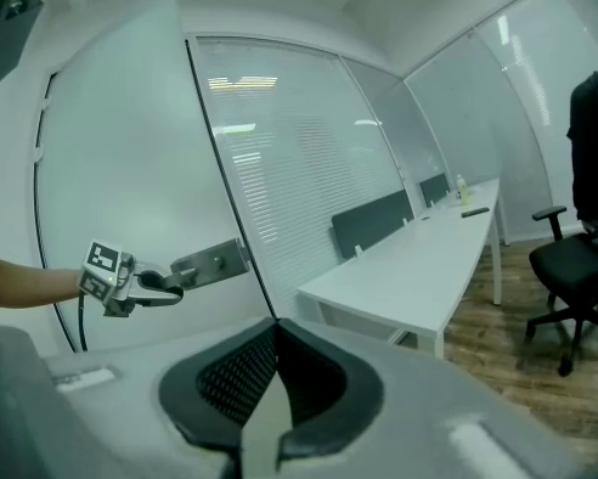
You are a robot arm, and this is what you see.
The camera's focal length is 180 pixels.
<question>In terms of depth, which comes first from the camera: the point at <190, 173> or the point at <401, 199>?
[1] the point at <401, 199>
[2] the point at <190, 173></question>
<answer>2</answer>
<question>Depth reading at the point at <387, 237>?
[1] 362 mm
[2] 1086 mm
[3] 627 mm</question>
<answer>2</answer>
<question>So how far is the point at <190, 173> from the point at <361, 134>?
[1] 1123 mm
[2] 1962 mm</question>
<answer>1</answer>
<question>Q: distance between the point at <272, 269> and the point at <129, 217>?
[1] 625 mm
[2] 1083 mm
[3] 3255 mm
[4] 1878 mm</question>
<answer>1</answer>
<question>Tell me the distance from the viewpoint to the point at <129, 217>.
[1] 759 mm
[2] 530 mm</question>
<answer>2</answer>
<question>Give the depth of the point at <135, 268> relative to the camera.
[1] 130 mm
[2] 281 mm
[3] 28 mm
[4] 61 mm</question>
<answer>2</answer>
